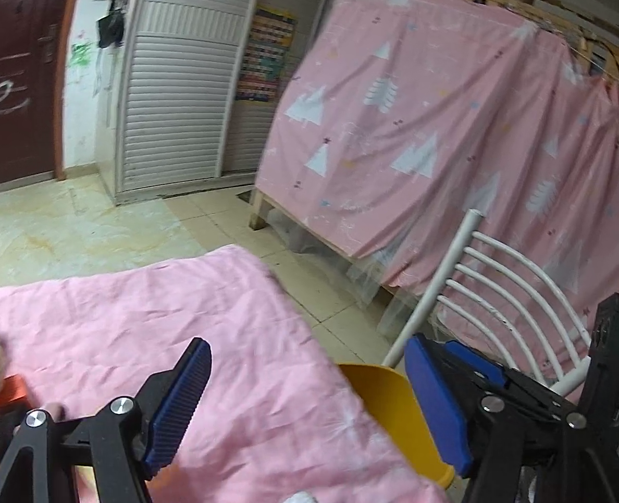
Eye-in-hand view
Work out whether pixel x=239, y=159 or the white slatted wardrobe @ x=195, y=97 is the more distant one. pixel x=239, y=159
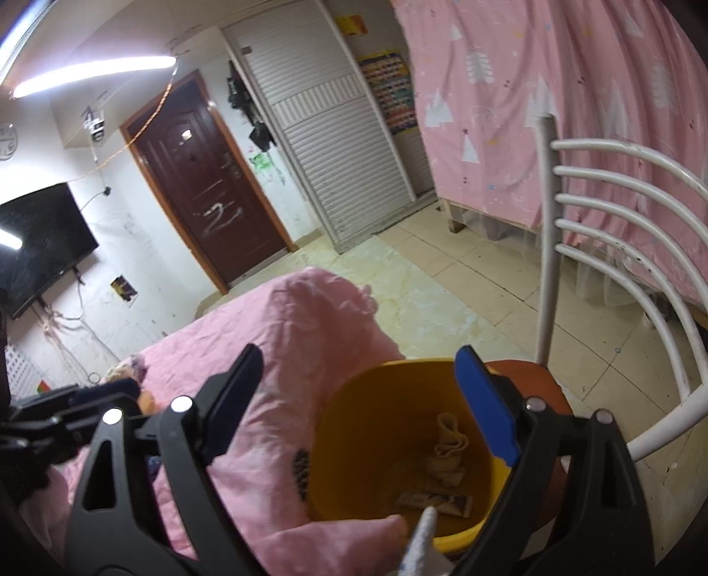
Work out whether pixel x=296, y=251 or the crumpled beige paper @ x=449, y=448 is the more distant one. pixel x=296, y=251
